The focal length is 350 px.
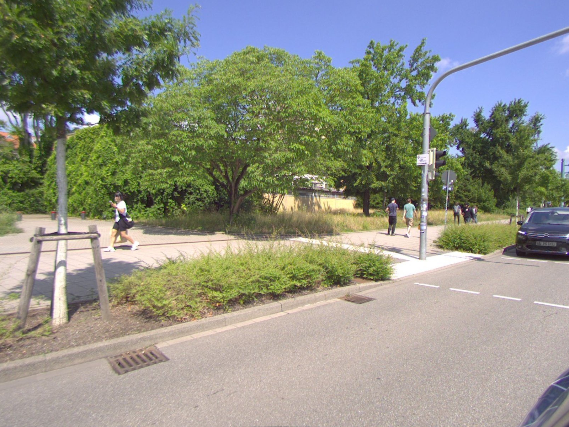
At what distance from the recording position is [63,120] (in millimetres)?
4068

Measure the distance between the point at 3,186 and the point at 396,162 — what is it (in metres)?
31.7

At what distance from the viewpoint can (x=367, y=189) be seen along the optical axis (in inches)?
1231

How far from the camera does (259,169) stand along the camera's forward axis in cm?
1203

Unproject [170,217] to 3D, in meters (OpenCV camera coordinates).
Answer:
(-6.22, 0.21, 19.15)

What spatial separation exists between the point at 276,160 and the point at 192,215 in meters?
9.75

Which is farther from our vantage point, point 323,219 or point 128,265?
point 323,219

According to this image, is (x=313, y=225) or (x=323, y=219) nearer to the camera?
(x=313, y=225)

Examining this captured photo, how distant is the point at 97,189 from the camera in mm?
20293

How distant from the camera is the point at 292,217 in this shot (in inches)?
771

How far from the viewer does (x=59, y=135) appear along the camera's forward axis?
4.09 metres

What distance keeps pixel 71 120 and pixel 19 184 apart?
32.7 m

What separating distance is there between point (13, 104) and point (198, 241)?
8378 millimetres

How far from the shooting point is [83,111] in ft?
13.4

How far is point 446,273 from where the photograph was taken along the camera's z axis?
27.8 feet

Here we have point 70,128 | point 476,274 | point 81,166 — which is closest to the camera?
point 70,128

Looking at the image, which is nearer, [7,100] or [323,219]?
[7,100]

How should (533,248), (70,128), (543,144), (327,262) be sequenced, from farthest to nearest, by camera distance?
(543,144) → (533,248) → (327,262) → (70,128)

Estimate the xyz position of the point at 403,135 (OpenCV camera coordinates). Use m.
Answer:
(9.12, -5.75, 27.20)

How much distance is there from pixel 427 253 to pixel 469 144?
5523 cm

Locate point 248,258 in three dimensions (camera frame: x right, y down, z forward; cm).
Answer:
(-65, 78, 636)

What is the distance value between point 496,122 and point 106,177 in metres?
56.7

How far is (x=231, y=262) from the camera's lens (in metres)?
6.41
